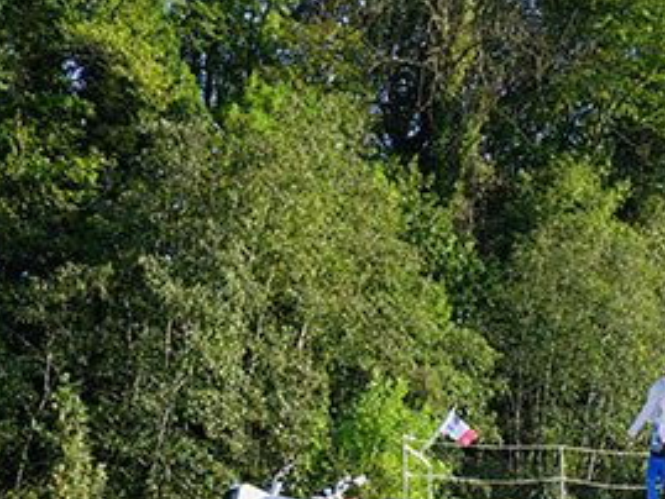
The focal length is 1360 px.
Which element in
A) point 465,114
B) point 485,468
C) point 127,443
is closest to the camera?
point 127,443

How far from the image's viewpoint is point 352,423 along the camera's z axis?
3066cm

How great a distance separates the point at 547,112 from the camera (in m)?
43.4

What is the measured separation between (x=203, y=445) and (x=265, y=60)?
12.3 metres

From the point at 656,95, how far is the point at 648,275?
8.00 m

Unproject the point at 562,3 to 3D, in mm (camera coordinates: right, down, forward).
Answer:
(7488, -7932, 44849)

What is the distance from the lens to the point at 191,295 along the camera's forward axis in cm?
2860

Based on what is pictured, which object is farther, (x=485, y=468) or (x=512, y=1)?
(x=512, y=1)

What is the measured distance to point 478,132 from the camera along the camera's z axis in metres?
41.5

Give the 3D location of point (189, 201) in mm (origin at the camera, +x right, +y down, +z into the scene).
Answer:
(-3081, -1012, 29954)

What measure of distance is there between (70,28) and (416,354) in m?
10.9

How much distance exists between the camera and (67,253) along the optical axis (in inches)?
1198

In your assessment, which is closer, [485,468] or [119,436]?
[119,436]

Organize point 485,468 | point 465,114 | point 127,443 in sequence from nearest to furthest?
point 127,443 < point 485,468 < point 465,114

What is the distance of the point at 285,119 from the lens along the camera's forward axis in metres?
33.0

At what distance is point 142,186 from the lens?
30.0m

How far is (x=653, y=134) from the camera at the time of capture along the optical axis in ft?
147

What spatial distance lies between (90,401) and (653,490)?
744 inches

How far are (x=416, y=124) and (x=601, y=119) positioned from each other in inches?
246

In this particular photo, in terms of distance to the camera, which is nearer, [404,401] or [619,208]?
[404,401]

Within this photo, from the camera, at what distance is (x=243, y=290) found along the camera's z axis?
29.6 m

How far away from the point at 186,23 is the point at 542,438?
1408 cm

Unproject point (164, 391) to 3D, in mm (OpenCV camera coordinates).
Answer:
(-3478, 2965, 28394)
